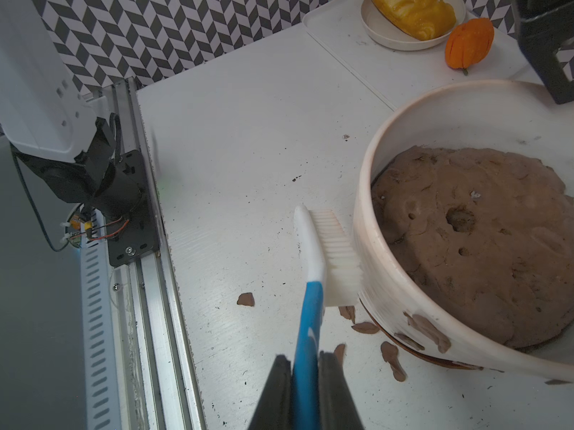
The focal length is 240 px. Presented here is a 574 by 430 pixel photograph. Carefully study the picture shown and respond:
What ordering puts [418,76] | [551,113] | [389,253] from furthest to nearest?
1. [418,76]
2. [551,113]
3. [389,253]

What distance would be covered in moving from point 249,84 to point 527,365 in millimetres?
505

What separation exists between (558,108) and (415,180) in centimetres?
11.3

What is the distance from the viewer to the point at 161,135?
44.2cm

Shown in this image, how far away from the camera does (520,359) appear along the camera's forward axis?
12.0cm

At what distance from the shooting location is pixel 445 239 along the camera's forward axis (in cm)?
19.2

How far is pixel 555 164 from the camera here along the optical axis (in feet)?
0.675

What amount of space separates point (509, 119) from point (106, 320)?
1.610ft

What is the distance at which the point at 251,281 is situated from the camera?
0.316 meters

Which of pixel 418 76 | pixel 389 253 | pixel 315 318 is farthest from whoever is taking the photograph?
pixel 418 76

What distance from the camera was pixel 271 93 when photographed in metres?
0.458

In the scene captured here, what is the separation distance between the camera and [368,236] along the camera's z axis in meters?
0.160

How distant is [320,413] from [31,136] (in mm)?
327

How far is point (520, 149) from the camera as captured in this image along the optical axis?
8.65 inches

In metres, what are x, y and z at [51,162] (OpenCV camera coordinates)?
(-0.253, -0.052, 0.260)

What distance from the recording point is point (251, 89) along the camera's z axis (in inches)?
18.35

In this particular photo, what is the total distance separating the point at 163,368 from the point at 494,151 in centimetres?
41.5

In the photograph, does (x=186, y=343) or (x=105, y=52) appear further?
(x=105, y=52)

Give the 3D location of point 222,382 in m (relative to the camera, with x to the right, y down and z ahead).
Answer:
(-0.074, 0.182, 0.273)

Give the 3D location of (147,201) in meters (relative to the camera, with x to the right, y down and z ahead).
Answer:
(-0.215, -0.019, 0.372)

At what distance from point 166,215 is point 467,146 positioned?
390 mm

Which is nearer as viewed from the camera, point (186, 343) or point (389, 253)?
point (389, 253)

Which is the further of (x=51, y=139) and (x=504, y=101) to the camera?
(x=51, y=139)
